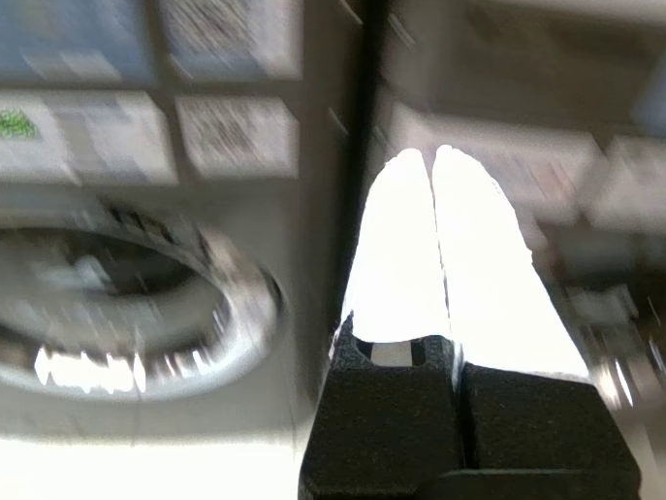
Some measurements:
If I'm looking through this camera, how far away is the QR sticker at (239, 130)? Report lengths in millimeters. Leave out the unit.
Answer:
616
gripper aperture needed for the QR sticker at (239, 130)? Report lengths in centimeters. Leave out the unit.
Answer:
11.0
